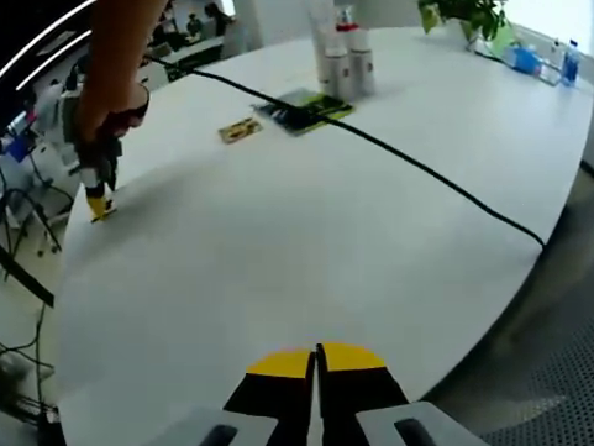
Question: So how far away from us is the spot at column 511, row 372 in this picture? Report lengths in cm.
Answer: 11.4 cm

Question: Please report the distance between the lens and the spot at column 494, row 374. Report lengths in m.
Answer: 0.118 m

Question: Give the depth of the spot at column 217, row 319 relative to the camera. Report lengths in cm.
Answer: 18.6 cm

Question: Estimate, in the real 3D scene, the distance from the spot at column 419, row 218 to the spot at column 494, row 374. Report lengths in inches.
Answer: 5.9 in

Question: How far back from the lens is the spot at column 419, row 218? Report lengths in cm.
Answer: 21.6 cm

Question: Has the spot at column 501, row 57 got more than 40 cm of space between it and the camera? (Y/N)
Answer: Y

